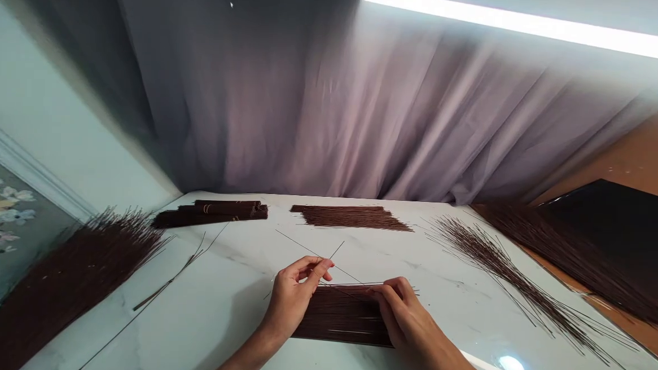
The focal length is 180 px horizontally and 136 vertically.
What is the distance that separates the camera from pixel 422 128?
50.4 cm

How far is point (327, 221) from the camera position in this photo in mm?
517

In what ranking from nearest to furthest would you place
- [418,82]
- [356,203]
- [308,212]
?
[418,82], [308,212], [356,203]

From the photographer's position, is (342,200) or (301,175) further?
(342,200)

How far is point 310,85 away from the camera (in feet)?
1.32

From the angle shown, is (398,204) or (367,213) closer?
(367,213)

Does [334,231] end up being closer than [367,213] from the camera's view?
Yes

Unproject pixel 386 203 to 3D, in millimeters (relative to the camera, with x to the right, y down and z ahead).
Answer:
(199, 86, 627)

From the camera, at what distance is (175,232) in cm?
44.3

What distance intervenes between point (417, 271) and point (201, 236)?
524mm

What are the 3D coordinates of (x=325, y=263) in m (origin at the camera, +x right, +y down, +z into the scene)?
(-0.006, 0.169, 0.281)

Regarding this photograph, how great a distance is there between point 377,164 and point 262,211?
398 millimetres

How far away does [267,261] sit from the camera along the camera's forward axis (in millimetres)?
375

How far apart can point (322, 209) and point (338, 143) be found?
276mm

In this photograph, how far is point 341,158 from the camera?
53.0 centimetres

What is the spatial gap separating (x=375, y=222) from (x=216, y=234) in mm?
441

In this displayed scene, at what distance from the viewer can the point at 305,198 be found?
638mm

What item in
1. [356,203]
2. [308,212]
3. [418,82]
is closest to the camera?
[418,82]

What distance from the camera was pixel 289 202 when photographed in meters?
0.61

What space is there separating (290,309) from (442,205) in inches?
24.27

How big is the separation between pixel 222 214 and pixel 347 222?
36.6 cm

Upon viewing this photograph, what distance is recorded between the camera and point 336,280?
1.110ft

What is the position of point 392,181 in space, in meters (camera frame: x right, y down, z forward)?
(0.222, -0.017, 0.638)
